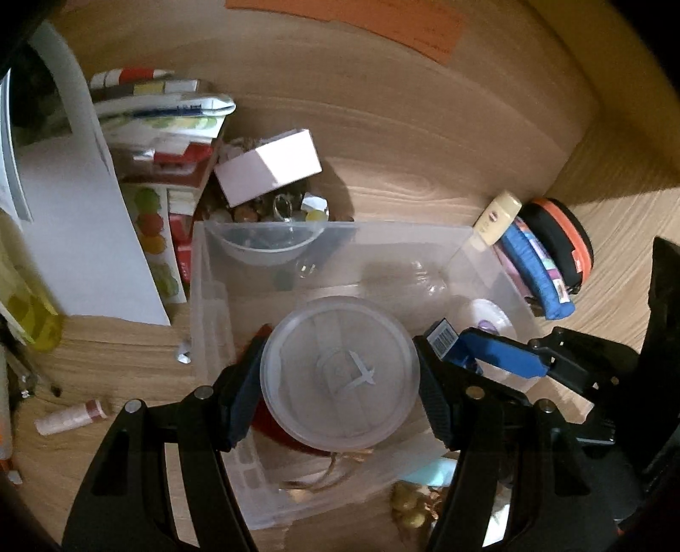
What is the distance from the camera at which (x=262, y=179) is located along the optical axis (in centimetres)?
16.5

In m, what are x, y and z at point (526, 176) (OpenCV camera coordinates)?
(0.293, -0.154, 0.312)

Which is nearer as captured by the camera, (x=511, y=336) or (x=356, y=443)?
(x=356, y=443)

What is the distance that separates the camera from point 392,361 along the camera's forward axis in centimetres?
9.6

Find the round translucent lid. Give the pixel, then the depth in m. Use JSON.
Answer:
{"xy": [340, 378], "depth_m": 0.090}

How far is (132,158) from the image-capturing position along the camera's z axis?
0.082 m

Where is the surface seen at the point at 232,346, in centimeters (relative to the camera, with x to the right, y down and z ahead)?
(-7.8, 5.2, 17.3)

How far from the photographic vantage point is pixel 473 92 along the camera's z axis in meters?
0.201

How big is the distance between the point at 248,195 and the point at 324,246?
6.6 centimetres

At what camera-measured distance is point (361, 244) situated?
202mm

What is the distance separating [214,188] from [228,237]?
0.140 ft

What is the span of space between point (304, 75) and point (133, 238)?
0.179m

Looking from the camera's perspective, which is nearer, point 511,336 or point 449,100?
point 511,336

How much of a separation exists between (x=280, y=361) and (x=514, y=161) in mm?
386

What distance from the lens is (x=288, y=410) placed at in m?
0.083

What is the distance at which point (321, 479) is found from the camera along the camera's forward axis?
12.7cm

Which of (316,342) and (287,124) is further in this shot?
(287,124)

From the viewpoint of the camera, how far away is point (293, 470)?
128 millimetres

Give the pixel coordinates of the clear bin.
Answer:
(200, 297)
